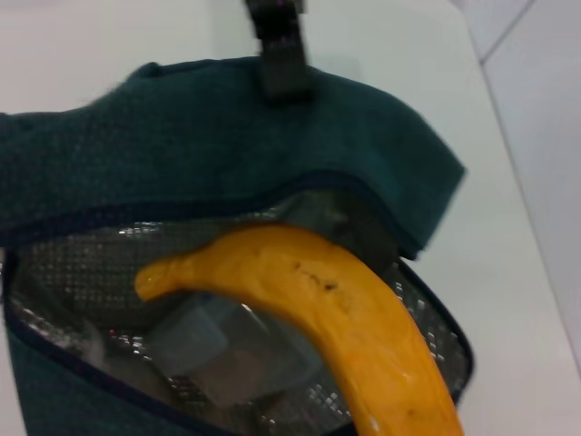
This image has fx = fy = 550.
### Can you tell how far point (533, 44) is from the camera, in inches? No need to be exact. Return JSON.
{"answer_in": 19}

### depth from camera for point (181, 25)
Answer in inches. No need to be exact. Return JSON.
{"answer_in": 20}

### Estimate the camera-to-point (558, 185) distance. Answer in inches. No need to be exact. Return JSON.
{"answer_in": 19}

